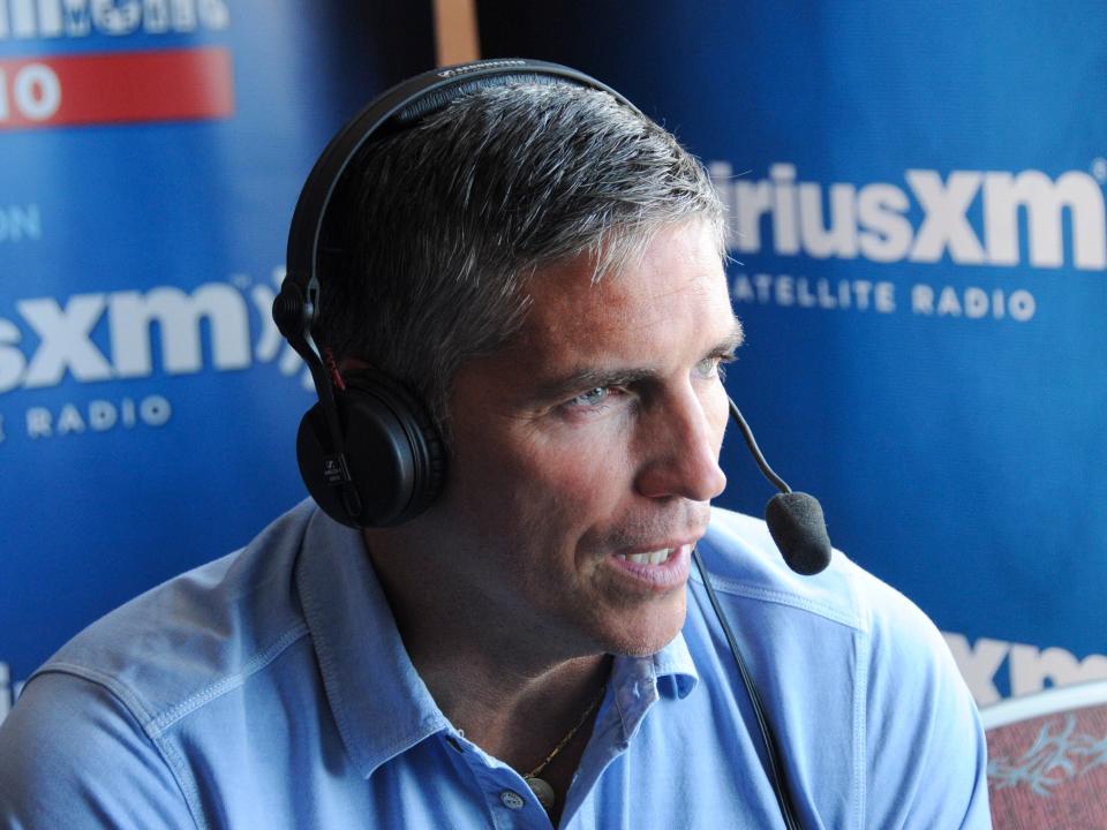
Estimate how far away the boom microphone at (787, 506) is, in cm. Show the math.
Edges: (734, 401), (791, 569)
Actual size across the view: about 8.5 cm
Size in pixels = sqrt((791 - 734)^2 + (569 - 401)^2) = 177 px
Focal length: about 3380 px
Depth = focal length * actual size / size in pixels = 3380 * 8.5 / 177 = 162.3 cm
